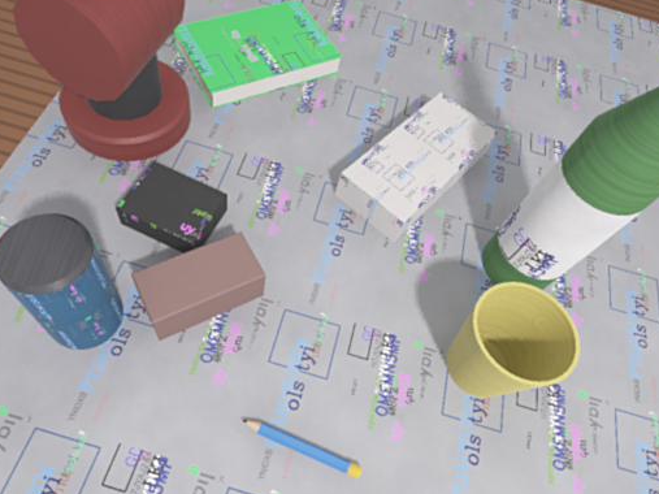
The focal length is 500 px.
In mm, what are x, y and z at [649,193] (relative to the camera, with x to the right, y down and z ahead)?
(234, -39, 381)

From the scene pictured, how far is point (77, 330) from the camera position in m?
0.39

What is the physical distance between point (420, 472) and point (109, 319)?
29.5cm

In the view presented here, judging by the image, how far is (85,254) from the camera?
0.34m

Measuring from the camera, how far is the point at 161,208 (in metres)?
0.48

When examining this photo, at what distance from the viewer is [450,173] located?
55.0cm

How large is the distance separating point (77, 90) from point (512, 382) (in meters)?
0.47

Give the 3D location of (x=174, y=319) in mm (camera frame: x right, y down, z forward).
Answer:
(-133, 62, 419)

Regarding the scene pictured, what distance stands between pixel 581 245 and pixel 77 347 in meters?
0.45

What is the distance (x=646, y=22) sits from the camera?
839 mm

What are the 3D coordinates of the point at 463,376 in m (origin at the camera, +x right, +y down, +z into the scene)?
(0.118, 0.115, 0.445)

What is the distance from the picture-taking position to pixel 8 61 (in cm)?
157.2

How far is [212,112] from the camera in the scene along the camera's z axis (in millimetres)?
591

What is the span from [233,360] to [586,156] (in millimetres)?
334

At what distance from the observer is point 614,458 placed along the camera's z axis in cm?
45.9

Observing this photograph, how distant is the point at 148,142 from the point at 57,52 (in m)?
0.12

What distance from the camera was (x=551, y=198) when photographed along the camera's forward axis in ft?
1.42
